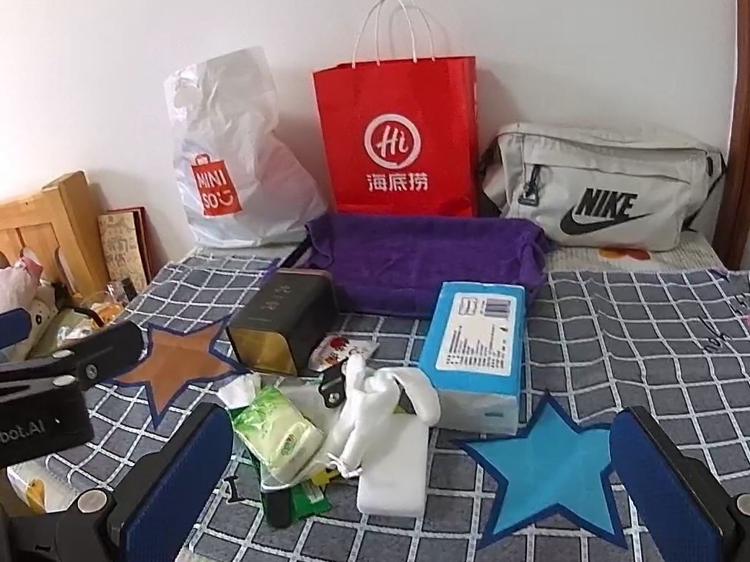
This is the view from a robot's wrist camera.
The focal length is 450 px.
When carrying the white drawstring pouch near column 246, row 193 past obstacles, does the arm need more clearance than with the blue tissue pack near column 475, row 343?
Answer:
yes
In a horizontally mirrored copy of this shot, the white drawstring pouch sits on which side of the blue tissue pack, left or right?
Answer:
right
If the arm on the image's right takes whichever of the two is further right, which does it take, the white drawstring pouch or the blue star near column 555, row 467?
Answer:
the blue star
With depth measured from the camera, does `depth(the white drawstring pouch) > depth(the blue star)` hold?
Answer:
yes
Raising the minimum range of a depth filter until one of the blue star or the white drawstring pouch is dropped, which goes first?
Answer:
the blue star
